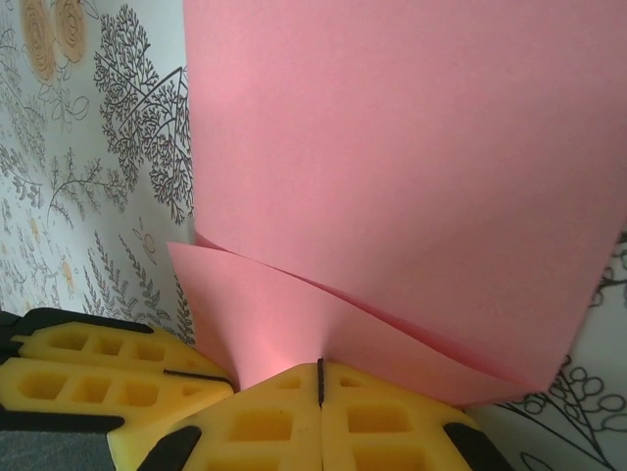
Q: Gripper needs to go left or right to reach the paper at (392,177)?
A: Right, judging by the image.
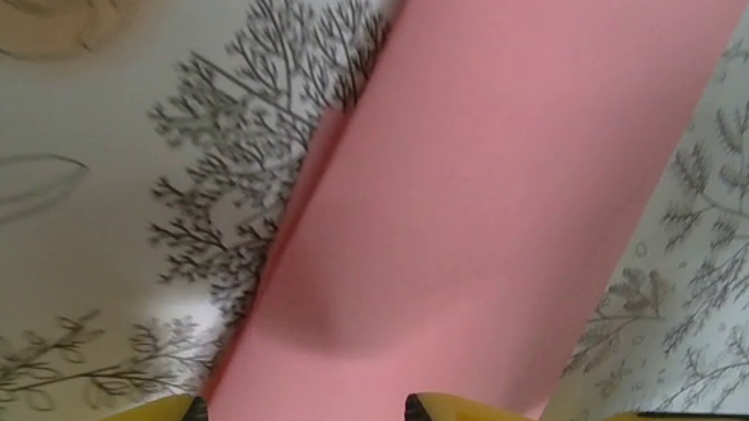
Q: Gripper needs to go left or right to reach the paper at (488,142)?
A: Right, judging by the image.
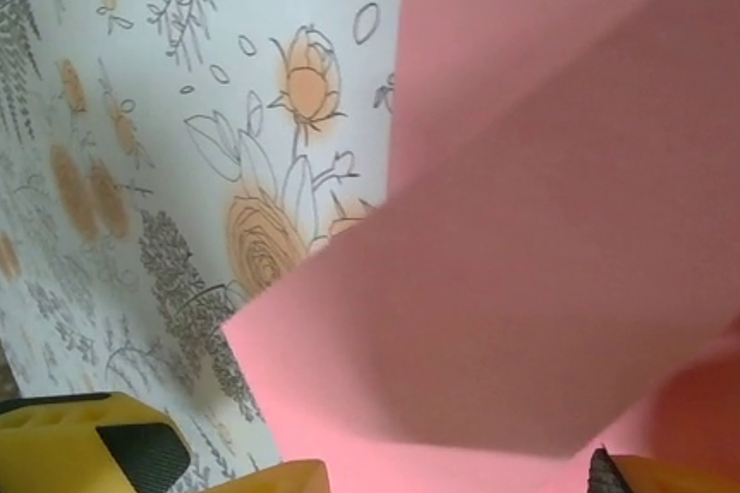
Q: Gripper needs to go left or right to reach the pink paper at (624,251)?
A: Right, judging by the image.
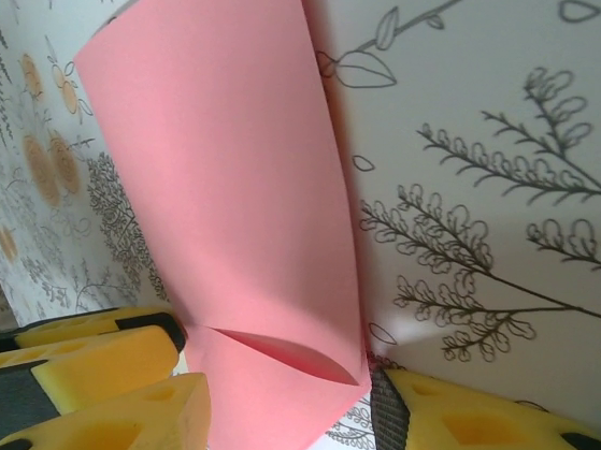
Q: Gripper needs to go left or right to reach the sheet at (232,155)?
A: Left, judging by the image.
